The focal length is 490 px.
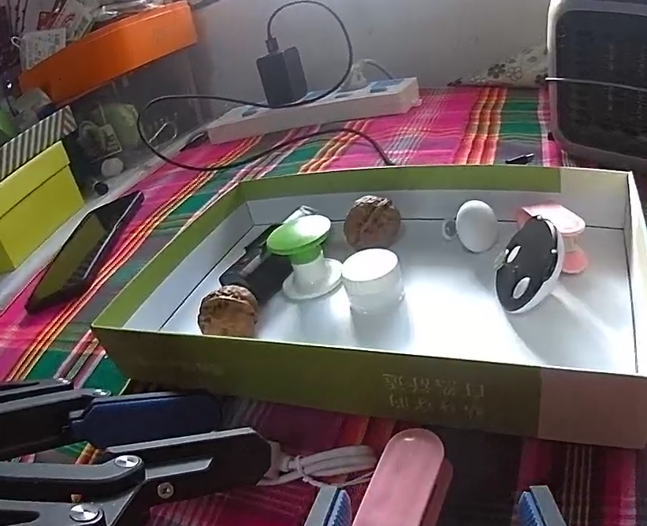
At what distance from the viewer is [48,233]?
54.1 centimetres

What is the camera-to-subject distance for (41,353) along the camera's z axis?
298 millimetres

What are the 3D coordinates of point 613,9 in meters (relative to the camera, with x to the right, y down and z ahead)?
(0.164, -0.173, 0.237)

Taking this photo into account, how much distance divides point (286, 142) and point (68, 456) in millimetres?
364

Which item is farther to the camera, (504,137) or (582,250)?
(504,137)

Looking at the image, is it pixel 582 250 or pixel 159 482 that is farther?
pixel 582 250

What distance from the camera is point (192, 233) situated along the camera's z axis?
28.4cm

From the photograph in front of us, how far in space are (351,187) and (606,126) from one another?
0.567ft

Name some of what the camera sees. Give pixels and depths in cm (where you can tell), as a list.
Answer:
- pink clip (399,519): 11.1 cm
- grey fan heater (631,77): 24.9 cm
- USB cable (324,464)
- green-sided cardboard box (355,385): 15.9 cm
- charger (284,78): 54.5 cm
- dark phone (83,251): 39.5 cm

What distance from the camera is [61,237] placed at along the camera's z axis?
519mm

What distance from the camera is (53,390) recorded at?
0.17 meters

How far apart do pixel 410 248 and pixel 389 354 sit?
121mm

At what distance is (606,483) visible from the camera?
0.391 feet

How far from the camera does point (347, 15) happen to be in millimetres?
619

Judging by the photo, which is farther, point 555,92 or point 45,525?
point 555,92

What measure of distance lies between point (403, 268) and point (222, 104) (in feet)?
2.06

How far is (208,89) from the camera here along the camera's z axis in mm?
762

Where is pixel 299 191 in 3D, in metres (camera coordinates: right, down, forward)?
(-0.016, -0.045, 0.304)
